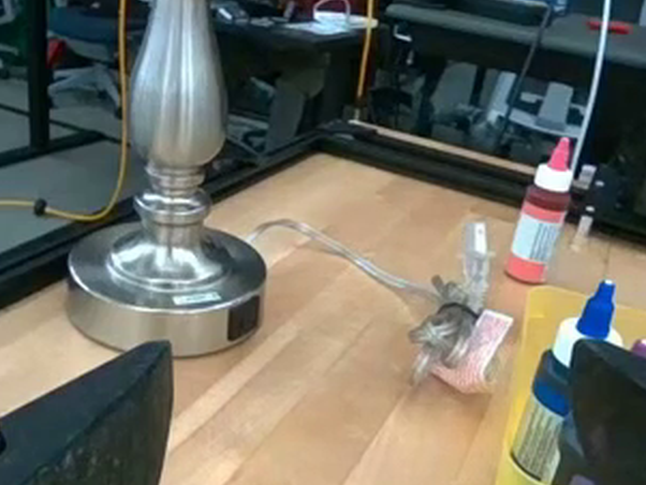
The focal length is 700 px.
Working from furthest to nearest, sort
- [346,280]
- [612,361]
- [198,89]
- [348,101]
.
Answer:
[348,101], [346,280], [198,89], [612,361]

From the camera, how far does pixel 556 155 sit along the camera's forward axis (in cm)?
55.4

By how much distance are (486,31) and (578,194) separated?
0.373 metres

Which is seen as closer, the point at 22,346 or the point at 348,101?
the point at 22,346

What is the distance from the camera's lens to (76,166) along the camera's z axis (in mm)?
2573

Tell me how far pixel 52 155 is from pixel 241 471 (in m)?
2.571

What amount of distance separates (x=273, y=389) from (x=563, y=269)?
13.17 inches

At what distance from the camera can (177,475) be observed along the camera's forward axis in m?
0.317

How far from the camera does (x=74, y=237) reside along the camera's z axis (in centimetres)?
48.3

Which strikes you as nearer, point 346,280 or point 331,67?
point 346,280

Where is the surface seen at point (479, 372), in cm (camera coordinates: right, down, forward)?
(8.9, 7.4, 39.5)

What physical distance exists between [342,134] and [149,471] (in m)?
0.783

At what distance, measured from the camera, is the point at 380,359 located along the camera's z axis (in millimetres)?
436

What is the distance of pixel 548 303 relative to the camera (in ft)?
1.368

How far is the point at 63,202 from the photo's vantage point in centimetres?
227.4

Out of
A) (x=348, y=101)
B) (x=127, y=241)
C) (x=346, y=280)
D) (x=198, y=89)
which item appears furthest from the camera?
(x=348, y=101)

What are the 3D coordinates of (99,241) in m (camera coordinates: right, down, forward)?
(-0.141, -0.001, 0.437)

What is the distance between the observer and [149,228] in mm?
424

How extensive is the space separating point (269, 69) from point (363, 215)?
33.35 inches

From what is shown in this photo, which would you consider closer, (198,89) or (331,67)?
(198,89)

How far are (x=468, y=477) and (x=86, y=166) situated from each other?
2474mm

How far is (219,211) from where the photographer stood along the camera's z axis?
61.3 cm

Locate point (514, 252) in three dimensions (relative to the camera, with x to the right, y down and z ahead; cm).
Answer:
(16.1, 0.8, 59.1)
